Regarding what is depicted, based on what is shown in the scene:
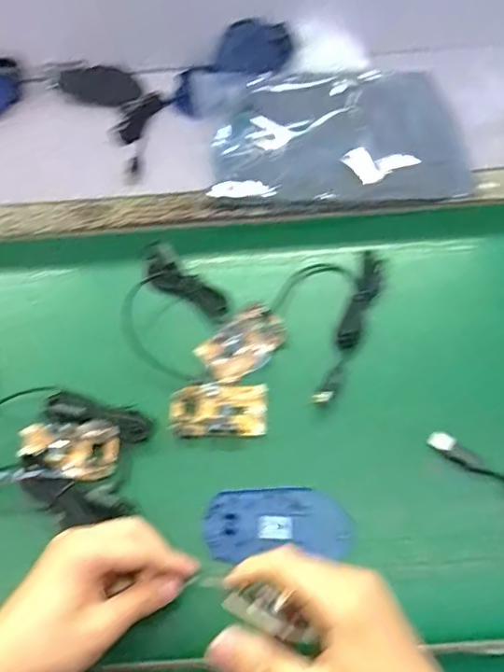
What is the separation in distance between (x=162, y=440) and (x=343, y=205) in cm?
32.4

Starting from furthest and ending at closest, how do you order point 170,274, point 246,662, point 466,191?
point 466,191 → point 170,274 → point 246,662

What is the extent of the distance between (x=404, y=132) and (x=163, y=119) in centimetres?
30.1

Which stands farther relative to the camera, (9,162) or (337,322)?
(9,162)

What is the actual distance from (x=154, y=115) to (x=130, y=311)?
12.07 inches

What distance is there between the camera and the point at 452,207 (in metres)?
0.569

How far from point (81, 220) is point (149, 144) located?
0.141m

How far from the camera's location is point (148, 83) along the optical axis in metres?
0.716

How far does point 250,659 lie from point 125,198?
0.485m

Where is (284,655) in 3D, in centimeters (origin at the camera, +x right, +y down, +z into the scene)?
(1.7, 16.4, 26.9)

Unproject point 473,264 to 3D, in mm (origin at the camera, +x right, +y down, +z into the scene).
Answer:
(221, -71, 521)

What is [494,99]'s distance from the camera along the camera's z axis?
26.77 inches

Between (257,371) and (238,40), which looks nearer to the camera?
(257,371)

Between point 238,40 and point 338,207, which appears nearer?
point 338,207

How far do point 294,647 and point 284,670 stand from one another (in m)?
0.012

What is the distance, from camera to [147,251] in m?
0.552

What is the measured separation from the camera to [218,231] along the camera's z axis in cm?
57.2

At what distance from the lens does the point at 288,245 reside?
1.820ft

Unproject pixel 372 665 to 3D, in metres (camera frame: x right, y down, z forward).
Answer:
(0.062, 0.169, 0.268)

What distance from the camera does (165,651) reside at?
376 millimetres

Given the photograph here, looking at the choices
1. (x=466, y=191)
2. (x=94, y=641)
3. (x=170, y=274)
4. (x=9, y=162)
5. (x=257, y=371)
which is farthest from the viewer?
(x=9, y=162)

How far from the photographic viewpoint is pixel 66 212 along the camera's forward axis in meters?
0.595

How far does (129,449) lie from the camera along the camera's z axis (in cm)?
44.4
